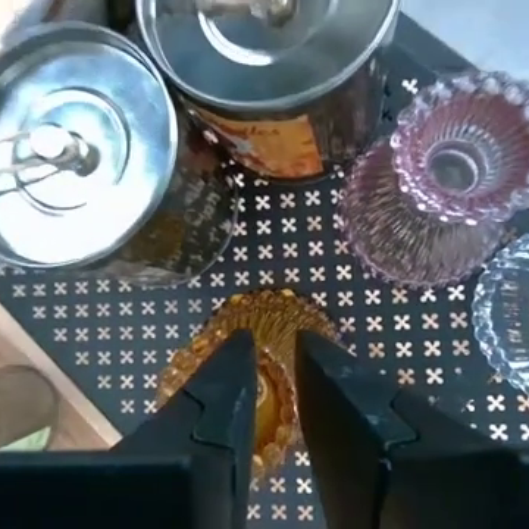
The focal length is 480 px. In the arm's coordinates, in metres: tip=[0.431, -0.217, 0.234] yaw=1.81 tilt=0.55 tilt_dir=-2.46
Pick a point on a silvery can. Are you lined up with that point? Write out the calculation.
Silvery can: at (85, 191)
Going straight down, the gripper lands at: (338, 336)
Error right in the picture ≈ -0.054 m
Error up in the picture ≈ 0.042 m
Picture right, in the arm's axes = (cos(yaw), sin(yaw)) = (cos(1.81), sin(1.81)) = (-0.237, 0.972)
Picture up, in the arm's axes = (-sin(yaw), cos(yaw)) = (-0.972, -0.237)
Move = error right × picture right + error up × picture up = -0.054 × (-0.237, 0.972) + 0.042 × (-0.972, -0.237) = (-0.028, -0.062) m
Target = tip + move = (0.431, -0.217) + (-0.028, -0.062) = (0.403, -0.279) m
Distance to move = √((-0.028)² + (-0.062)²) = 0.068 m
Lined up (within 0.02 m)? 0.068 ≥ 0.02, so no
